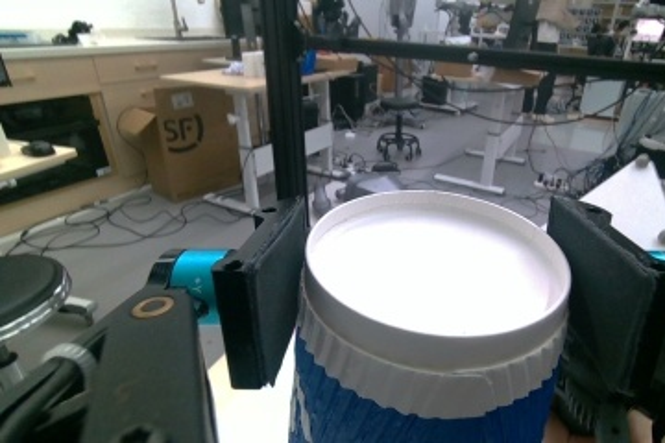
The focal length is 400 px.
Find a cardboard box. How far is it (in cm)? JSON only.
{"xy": [183, 133], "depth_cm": 230.8}
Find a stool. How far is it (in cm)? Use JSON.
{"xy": [398, 139], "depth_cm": 319.9}
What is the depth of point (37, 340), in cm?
139.3
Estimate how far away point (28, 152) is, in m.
1.230
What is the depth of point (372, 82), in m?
4.210
